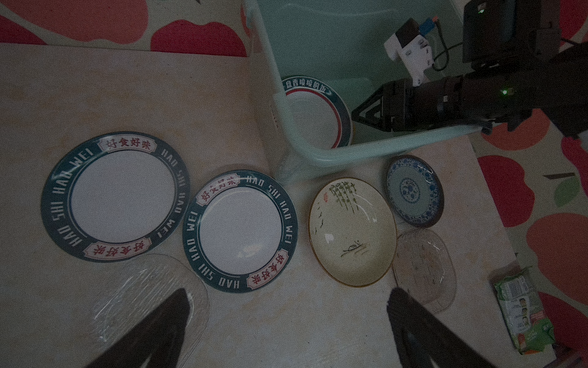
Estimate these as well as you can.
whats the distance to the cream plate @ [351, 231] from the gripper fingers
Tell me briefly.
My estimate: 12.7 inches.
